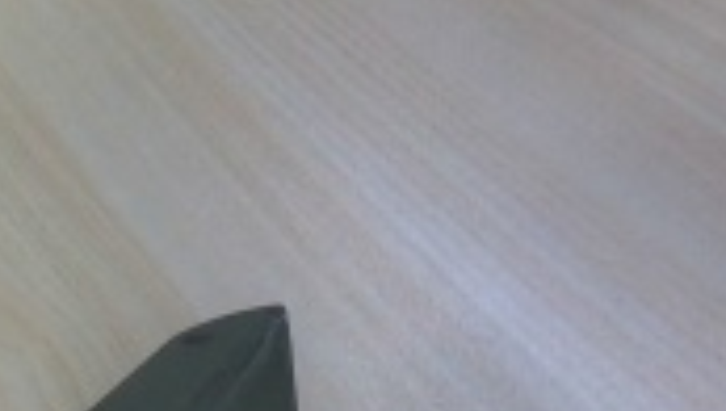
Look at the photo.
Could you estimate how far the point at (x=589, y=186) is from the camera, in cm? The camera is 14.3 cm from the point at (x=589, y=186).
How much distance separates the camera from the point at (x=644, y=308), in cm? Close to 12.7 cm.
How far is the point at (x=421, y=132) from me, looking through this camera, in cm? Maybe 16.0 cm.
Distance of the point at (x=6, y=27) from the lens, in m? 0.212 m.
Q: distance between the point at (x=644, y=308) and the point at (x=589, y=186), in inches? About 1.0 in.
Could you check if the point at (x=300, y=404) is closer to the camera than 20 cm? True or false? True
